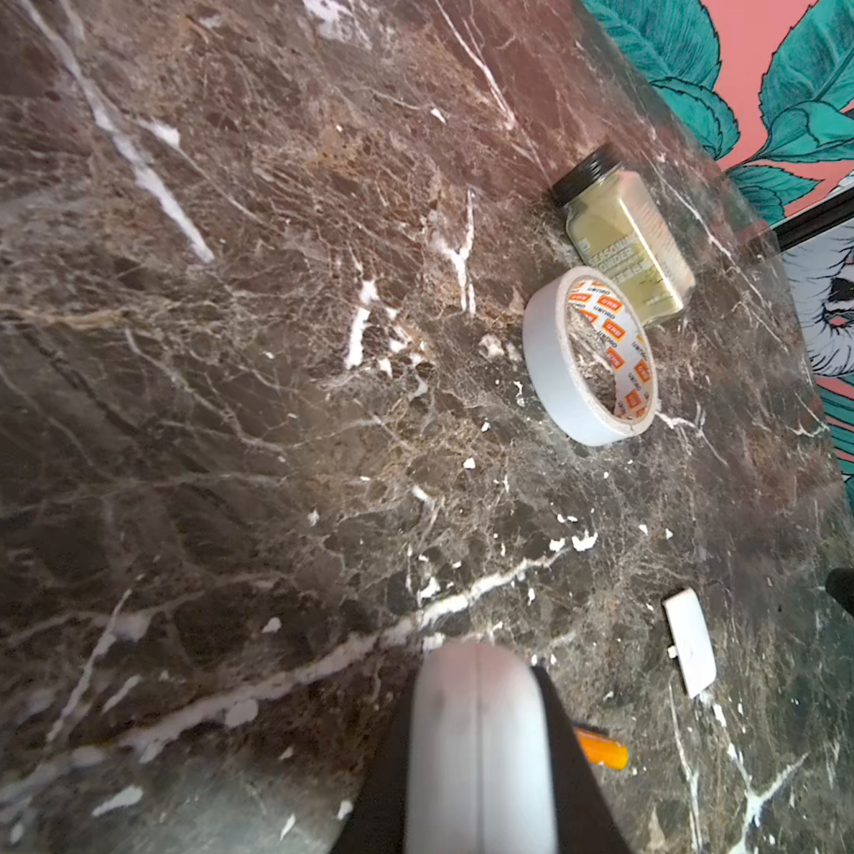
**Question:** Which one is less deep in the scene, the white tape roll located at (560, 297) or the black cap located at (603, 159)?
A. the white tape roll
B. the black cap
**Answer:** A

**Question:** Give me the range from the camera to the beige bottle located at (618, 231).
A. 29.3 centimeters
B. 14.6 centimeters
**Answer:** A

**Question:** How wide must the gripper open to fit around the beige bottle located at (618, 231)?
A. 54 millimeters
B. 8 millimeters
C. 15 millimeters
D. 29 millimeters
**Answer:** A

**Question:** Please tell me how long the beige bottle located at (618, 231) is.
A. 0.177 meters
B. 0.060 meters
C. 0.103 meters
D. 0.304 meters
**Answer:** C

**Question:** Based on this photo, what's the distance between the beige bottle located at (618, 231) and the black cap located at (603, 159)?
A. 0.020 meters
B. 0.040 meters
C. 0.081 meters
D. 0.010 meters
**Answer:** B

